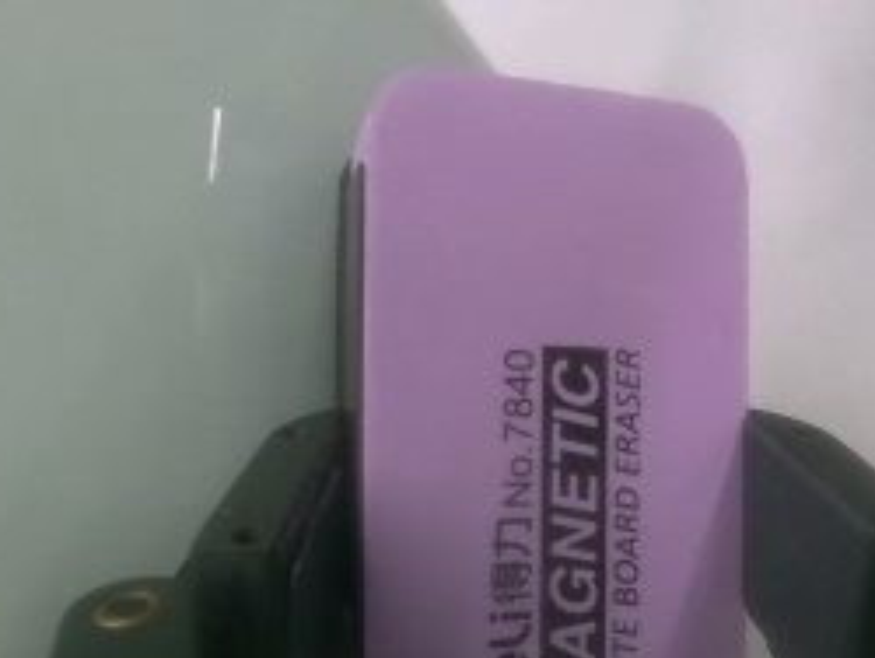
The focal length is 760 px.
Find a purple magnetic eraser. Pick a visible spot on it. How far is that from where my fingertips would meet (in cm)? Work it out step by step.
Where the fingertips would meet: at (534, 470), depth ≈ 11.4 cm
Purple magnetic eraser: at (547, 323), depth ≈ 8.3 cm
Forward = object depth - fingertip depth = 8.3 - 11.4 = -3.1 cm
Right of the fingertips ≈ -0.1 cm
Down from the fingertips ≈ -1.8 cm
Straight-line distance = √(forward² + right² + down²) = √((-3.1)² + (-0.1)² + (-1.8)²) = 3.6 cm
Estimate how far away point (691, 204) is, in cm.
8.8
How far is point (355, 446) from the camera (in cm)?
8.8
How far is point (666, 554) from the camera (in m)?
0.084
